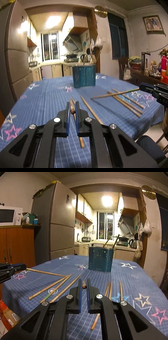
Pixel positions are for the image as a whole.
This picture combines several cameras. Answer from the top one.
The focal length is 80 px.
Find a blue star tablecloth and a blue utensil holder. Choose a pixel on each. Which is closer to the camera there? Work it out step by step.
Blue star tablecloth: pixel (41, 100), depth ~ 37.2 cm
Blue utensil holder: pixel (84, 76), depth ~ 47.3 cm
Depths: 37.2 < 47.3
Closer: blue star tablecloth
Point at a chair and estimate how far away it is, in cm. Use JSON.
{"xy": [123, 67], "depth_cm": 164.6}
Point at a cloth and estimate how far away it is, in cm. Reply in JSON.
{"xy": [117, 111], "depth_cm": 24.7}
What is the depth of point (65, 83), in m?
0.606
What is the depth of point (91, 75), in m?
0.478
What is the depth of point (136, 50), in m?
1.608
